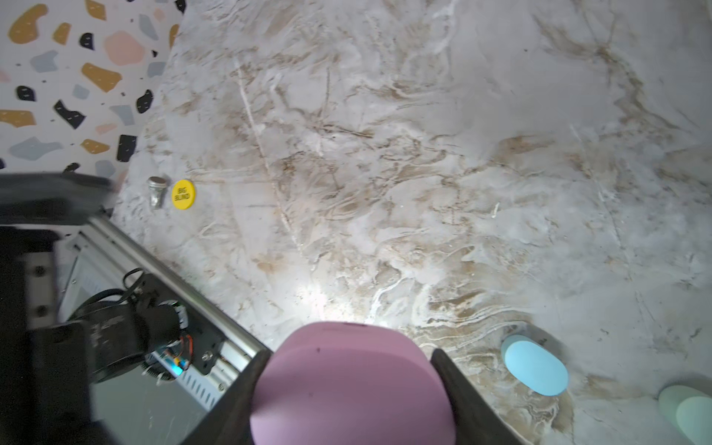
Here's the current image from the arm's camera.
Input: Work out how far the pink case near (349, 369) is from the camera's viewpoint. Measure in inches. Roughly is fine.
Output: It's about 3 in away.
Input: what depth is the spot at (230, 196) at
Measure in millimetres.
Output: Maybe 414 mm.
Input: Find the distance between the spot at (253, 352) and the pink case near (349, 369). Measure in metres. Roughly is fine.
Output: 0.38 m or so.
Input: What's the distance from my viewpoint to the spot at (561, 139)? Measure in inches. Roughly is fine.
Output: Around 11 in.
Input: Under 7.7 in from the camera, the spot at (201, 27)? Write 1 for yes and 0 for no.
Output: 0
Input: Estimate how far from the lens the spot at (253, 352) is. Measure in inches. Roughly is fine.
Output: Its depth is about 15 in.
